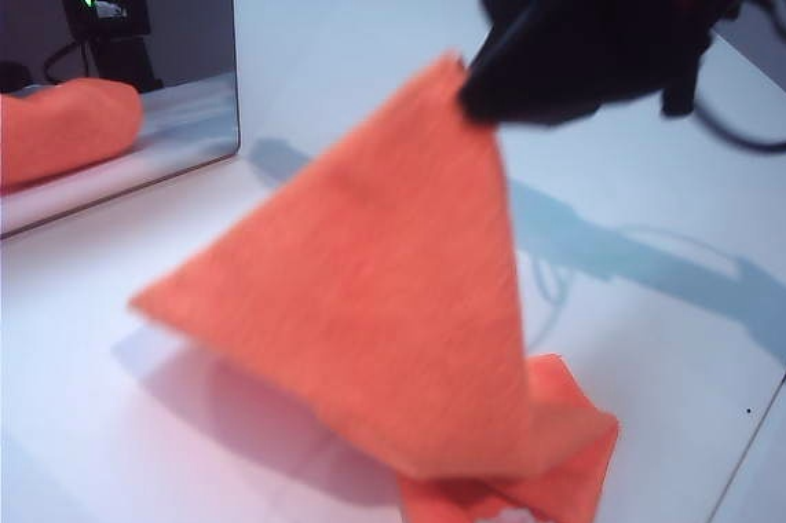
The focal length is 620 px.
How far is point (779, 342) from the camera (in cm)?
54.9
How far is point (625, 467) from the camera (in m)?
0.381
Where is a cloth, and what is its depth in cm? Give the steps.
Pixel: (72, 124)
Edge pixels: (57, 86), (76, 169)
Apparent size = √((76 − 57)² + (169 − 86)²) = 85 px
Real size ≈ 3.7 cm
Depth = focal length × real size / apparent size = 620 × 3.7 / 85 = 27.0 cm
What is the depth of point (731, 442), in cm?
44.0
